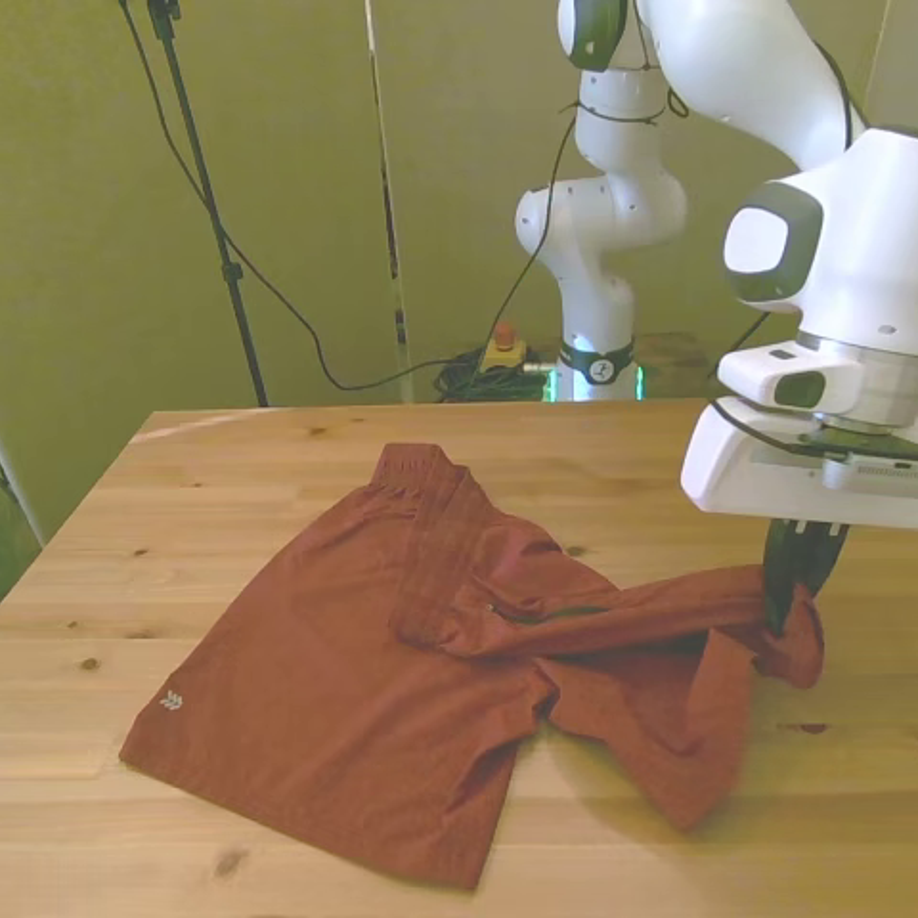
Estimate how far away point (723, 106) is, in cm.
63.5
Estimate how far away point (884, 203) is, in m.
0.436
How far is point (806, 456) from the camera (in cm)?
49.4
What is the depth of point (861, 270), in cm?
44.8
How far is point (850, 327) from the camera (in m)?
0.457
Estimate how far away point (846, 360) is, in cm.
45.9
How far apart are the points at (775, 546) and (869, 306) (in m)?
0.178
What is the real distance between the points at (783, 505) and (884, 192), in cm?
20.2
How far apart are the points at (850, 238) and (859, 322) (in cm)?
5.2
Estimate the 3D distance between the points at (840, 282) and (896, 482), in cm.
14.7
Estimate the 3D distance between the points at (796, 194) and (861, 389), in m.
0.140
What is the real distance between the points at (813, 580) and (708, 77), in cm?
41.7
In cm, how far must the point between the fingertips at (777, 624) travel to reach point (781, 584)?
4.3
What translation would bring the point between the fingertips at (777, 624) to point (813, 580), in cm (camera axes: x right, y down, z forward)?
1.7, -3.7, -2.3
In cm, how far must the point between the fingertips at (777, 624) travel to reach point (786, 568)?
5.5
